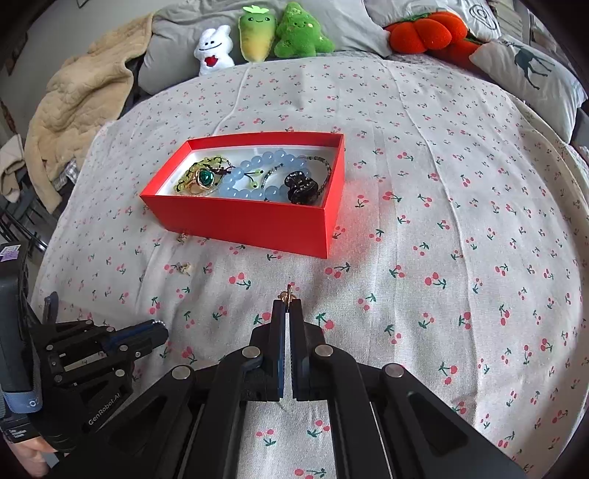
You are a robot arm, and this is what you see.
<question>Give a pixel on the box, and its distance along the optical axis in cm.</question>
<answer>(257, 224), 16.6 cm</answer>
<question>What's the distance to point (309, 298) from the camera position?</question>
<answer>About 16.2 cm</answer>
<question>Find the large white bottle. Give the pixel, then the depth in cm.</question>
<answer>Large white bottle not visible</answer>
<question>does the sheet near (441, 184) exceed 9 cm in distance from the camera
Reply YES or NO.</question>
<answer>YES</answer>
